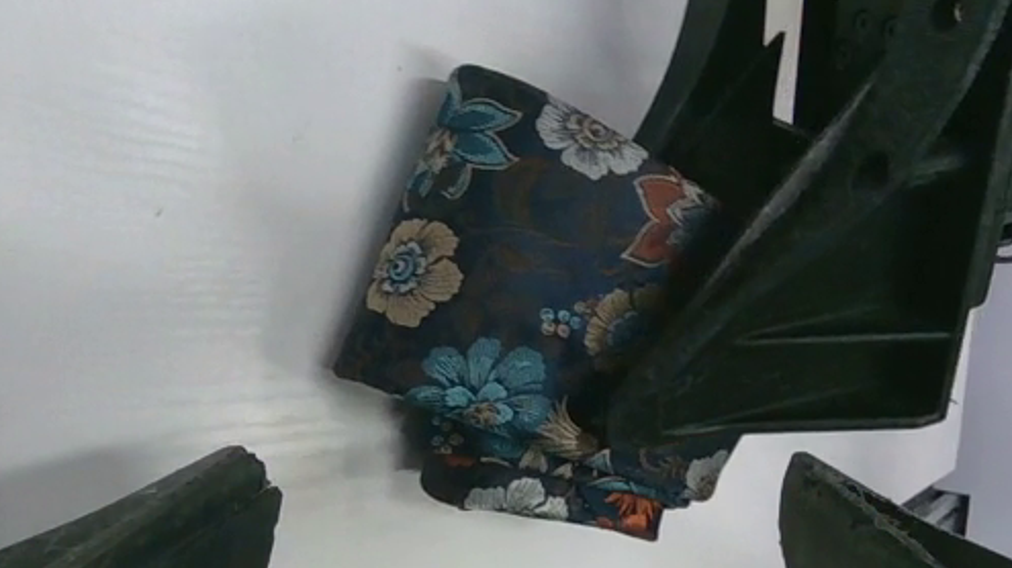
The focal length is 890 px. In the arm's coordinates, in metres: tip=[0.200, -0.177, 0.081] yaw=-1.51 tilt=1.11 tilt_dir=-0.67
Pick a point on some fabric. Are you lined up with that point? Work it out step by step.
Fabric: pixel (553, 244)
Going straight down, the gripper lands at: (259, 410)
Error right in the picture ≈ 0.045 m
Error up in the picture ≈ 0.036 m
Picture right, in the arm's axes = (cos(yaw), sin(yaw)) = (cos(-1.51), sin(-1.51)) = (0.061, -0.998)
Picture up, in the arm's axes = (-sin(yaw), cos(yaw)) = (0.998, 0.061)
Move = error right × picture right + error up × picture up = 0.045 × (0.061, -0.998) + 0.036 × (0.998, 0.061) = (0.039, -0.043) m
Target = tip + move = (0.200, -0.177) + (0.039, -0.043) = (0.239, -0.220) m
Distance to move = √(0.039² + (-0.043)²) = 0.058 m
Lined up (within 0.02 m)? 0.058 ≥ 0.02, so no
